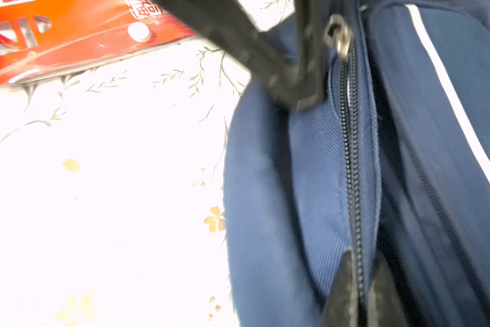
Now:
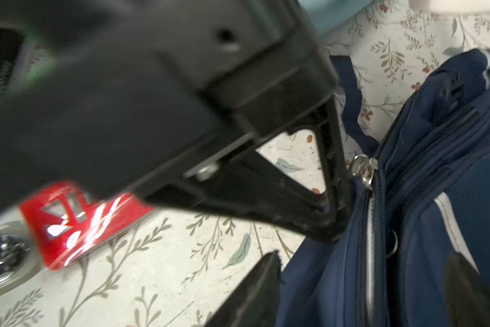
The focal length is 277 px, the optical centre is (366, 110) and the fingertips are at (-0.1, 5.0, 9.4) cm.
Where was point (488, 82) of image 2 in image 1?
out of view
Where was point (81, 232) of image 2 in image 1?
[31, 56]
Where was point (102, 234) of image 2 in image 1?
[55, 61]
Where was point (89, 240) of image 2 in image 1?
[40, 65]
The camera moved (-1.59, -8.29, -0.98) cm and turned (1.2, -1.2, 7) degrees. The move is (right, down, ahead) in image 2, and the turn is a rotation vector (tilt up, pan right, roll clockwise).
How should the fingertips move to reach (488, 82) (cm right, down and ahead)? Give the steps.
In image 1: out of view, so can't triangulate
Estimated depth ≈ 25.1 cm
Right of the camera ≈ 11.1 cm
Down from the camera ≈ -2.3 cm
From the fingertips = (right, down, depth) − fingertips = (11.1, -2.3, 25.1) − (-0.1, 5.0, 9.4) = (11.2, -7.3, 15.7) cm
Between the fingers? no
